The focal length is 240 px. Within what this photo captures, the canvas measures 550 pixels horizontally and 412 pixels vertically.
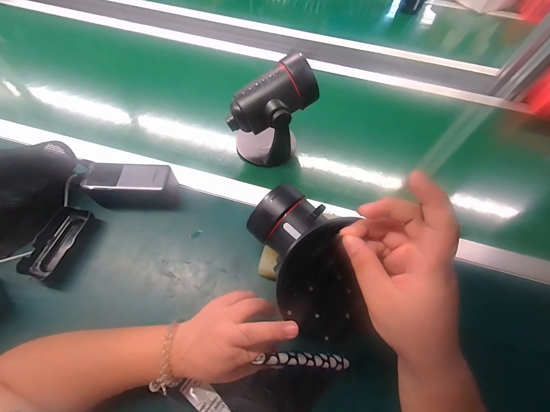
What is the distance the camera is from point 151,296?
35.2cm

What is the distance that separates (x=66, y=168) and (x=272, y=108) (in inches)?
13.53

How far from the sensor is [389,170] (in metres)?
1.161

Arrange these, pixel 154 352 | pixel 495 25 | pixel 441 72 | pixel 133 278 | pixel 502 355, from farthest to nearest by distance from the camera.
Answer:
pixel 495 25 → pixel 441 72 → pixel 502 355 → pixel 133 278 → pixel 154 352

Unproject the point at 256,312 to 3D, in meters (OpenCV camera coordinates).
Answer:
(-0.018, 0.108, 0.244)

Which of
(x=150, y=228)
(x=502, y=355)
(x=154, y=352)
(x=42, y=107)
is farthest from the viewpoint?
(x=42, y=107)

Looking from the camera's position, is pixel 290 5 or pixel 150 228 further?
pixel 290 5

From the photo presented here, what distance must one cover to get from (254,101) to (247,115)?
2.5cm

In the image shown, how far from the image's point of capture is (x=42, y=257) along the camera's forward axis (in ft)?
1.161

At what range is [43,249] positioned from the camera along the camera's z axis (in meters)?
0.354

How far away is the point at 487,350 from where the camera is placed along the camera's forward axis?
0.511 metres

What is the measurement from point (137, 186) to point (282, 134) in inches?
9.78

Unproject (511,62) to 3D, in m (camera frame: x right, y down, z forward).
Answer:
(0.617, -0.376, 0.629)

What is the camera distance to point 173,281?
35.4cm

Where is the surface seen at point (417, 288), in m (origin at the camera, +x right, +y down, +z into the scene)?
(0.091, 0.053, 0.155)

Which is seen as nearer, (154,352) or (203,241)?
(154,352)

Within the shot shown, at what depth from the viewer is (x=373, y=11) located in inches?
45.04

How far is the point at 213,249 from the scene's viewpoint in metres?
0.382

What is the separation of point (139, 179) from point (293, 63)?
11.84 inches

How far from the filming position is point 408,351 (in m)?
0.160

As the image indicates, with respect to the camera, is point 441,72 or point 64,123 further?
point 64,123

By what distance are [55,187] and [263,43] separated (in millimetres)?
1011

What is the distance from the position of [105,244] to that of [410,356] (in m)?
0.426
